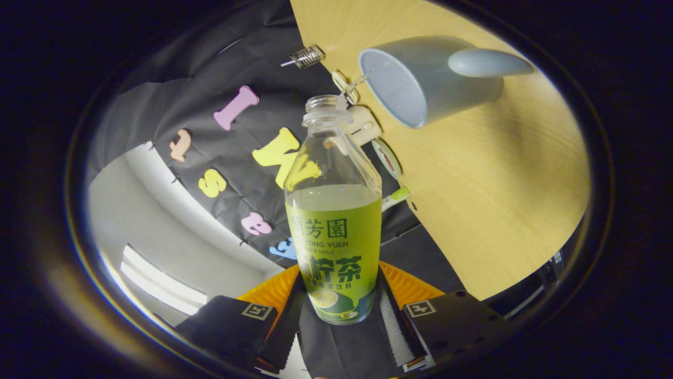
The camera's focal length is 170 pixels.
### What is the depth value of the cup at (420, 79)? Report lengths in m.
0.057

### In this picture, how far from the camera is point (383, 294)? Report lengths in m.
0.092

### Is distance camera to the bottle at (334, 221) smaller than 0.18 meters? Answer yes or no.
Yes.

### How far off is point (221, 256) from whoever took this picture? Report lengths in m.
1.580

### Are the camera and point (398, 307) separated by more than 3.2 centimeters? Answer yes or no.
Yes.

